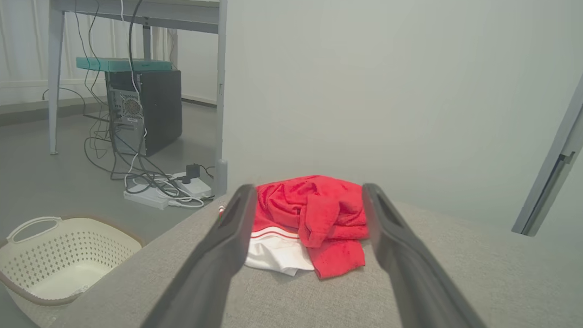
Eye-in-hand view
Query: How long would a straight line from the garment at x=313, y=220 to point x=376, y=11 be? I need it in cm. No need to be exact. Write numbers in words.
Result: sixty-one centimetres
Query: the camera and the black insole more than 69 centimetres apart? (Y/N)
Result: no black insole in view
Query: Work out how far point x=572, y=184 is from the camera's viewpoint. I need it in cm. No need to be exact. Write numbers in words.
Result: sixty-one centimetres
